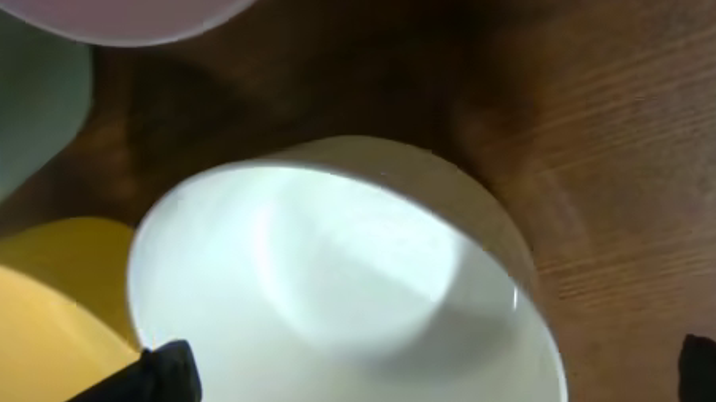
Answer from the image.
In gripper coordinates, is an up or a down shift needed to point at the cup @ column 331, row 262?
down
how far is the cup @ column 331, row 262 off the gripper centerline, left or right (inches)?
1.3 to the left
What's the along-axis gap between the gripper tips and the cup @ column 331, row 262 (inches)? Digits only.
3.0
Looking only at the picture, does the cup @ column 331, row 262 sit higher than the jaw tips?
yes
